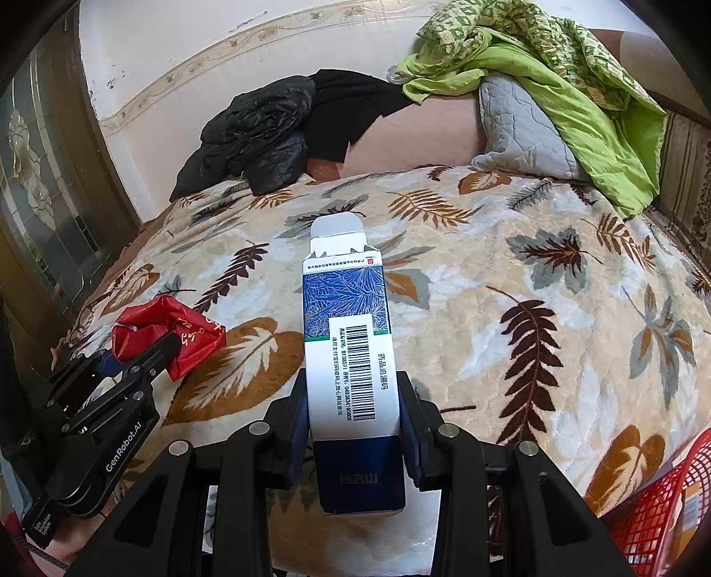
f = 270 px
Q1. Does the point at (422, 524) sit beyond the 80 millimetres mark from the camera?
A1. Yes

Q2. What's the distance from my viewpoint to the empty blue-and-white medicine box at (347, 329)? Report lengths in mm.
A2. About 106 millimetres

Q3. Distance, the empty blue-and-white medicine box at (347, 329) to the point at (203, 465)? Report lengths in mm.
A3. About 72 millimetres

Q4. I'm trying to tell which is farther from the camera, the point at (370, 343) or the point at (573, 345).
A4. The point at (573, 345)

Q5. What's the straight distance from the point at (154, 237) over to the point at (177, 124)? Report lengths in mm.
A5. About 568 millimetres

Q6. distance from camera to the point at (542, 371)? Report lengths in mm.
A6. About 177 millimetres

